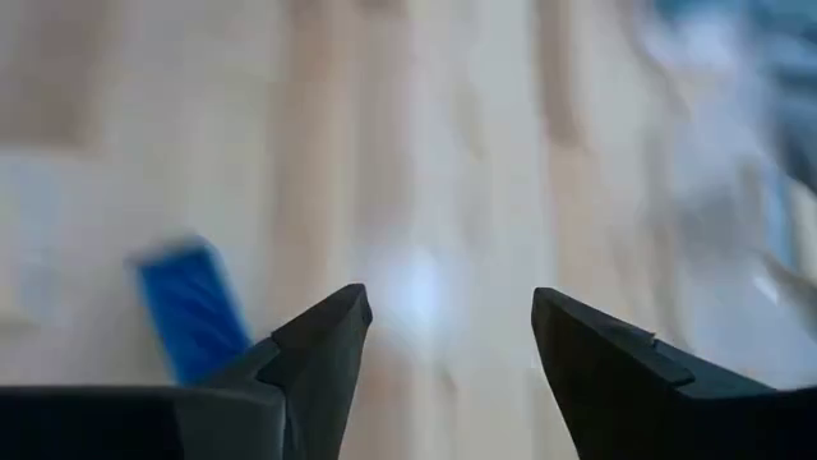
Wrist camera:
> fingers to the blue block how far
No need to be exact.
My estimate: 6 inches.
